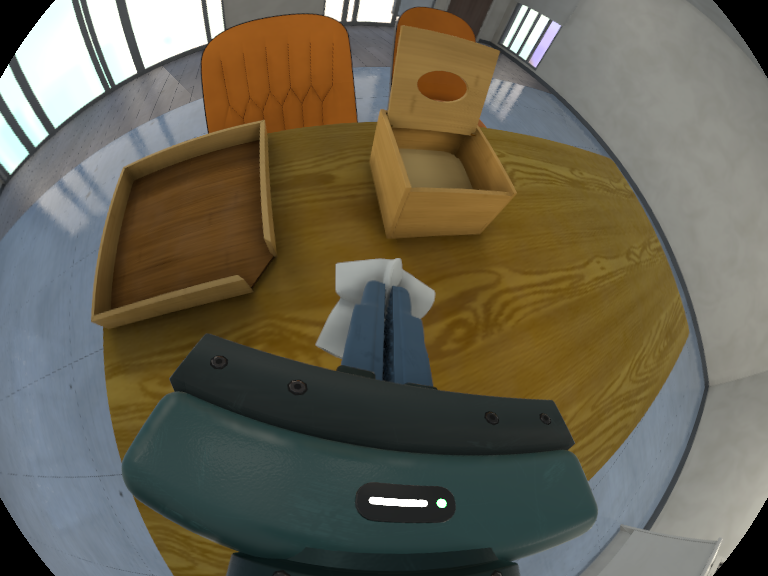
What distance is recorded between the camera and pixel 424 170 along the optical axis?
28.0 cm

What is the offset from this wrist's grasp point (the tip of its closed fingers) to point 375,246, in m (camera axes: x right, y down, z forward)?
(-0.009, -0.049, 0.119)

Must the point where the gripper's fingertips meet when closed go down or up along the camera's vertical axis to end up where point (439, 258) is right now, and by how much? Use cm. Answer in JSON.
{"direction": "up", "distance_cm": 3.8}

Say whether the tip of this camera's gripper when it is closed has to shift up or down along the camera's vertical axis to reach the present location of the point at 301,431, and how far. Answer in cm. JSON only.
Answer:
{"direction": "down", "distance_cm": 2.3}

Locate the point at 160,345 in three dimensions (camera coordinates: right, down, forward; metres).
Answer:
(-0.224, 0.058, 0.193)

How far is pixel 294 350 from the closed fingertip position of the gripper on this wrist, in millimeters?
117

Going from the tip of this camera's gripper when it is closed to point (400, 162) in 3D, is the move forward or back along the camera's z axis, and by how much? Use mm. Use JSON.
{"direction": "forward", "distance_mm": 57}

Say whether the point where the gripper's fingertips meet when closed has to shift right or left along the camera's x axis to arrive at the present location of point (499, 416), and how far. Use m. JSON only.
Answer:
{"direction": "right", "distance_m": 0.031}

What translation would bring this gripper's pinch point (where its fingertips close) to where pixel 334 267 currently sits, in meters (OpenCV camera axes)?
(-0.049, -0.026, 0.103)

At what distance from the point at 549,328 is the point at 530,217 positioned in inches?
6.47

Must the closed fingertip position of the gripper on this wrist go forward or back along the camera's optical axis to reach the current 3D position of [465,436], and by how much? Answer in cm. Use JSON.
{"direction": "back", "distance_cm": 9.9}

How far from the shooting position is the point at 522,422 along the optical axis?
2.38 inches

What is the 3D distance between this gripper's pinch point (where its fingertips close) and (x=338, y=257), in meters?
0.12

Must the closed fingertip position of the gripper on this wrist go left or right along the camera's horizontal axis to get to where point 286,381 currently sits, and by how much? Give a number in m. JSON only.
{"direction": "left", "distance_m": 0.023}

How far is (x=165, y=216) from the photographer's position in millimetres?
234

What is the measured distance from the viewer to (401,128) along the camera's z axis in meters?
0.26

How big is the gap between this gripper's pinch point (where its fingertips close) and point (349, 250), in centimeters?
12.5

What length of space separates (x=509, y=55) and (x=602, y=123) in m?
2.00

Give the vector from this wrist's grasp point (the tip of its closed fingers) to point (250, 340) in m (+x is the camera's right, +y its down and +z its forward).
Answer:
(-0.122, 0.042, 0.064)

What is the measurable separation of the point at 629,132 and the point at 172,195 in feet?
13.77
